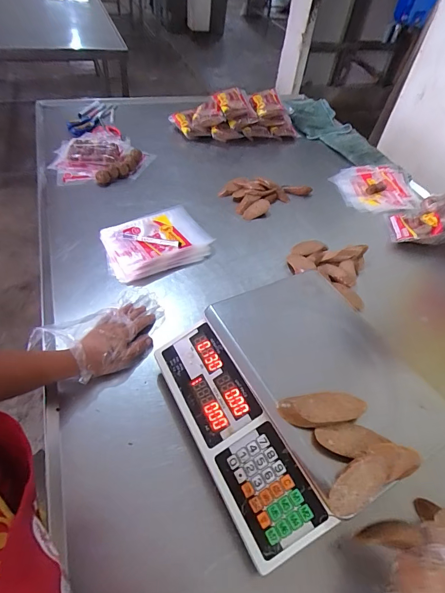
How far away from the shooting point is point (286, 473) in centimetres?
41.5

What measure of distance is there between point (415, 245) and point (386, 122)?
187.6 cm

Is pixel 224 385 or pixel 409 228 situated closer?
pixel 224 385

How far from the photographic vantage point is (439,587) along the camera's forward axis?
0.310 meters

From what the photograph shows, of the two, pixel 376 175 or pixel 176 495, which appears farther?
pixel 376 175

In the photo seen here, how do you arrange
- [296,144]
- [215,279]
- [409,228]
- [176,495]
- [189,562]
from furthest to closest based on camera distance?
[296,144] → [409,228] → [215,279] → [176,495] → [189,562]

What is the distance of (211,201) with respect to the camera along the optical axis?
2.965 ft

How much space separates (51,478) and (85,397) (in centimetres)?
11.6

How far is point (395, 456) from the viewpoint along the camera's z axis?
15.05 inches

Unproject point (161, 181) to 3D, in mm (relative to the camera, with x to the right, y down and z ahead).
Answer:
(-166, -311, 922)

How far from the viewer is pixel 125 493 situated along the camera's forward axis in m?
0.451

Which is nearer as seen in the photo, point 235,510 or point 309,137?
point 235,510

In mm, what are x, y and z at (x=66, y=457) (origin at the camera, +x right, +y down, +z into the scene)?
(-216, 224, 473)

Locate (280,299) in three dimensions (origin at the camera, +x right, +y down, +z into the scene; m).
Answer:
(0.097, 0.005, 0.567)

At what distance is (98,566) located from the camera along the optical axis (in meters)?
0.404

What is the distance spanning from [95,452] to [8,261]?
1602 millimetres

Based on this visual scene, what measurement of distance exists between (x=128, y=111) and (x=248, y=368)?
42.06 inches

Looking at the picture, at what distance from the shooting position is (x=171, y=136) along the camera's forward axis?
1142 mm

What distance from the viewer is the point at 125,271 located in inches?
27.06

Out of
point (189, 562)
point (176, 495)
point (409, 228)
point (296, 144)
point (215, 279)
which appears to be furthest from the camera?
point (296, 144)

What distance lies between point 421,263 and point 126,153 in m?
0.856

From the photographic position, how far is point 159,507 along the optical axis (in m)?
0.444

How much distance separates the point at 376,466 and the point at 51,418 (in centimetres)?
43.9
